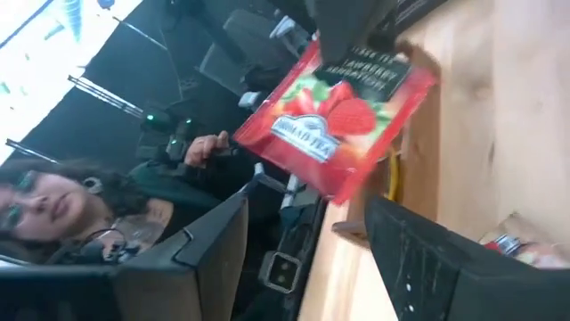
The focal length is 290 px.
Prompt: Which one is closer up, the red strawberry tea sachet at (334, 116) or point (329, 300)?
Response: The red strawberry tea sachet at (334, 116)

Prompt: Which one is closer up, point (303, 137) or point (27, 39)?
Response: Point (303, 137)

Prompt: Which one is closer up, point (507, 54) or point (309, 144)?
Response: Point (309, 144)

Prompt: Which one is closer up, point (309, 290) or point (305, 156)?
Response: Point (305, 156)

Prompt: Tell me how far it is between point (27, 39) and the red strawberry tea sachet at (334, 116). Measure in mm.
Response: 2075 millimetres

